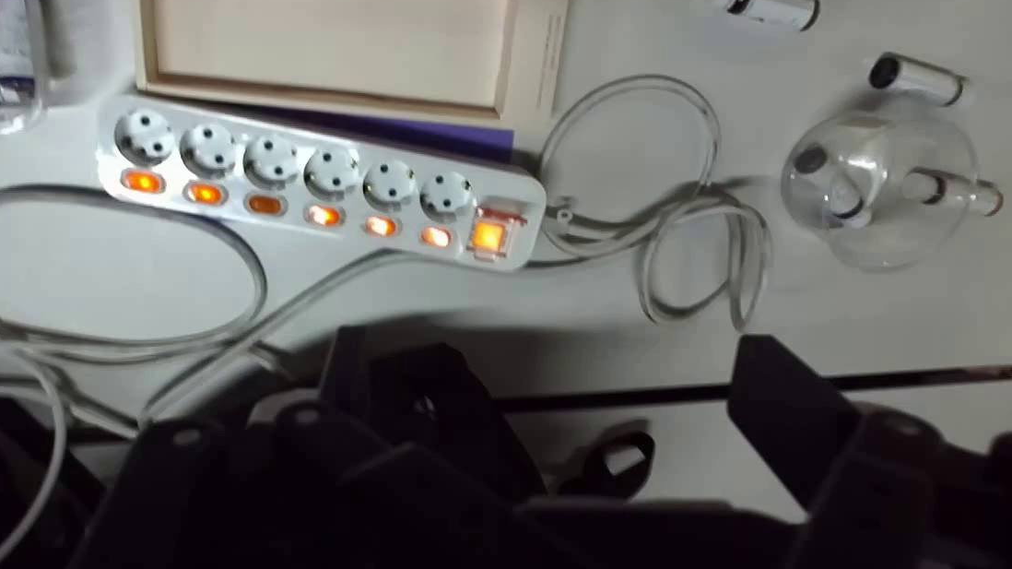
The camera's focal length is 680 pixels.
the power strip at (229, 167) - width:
7.5 centimetres.
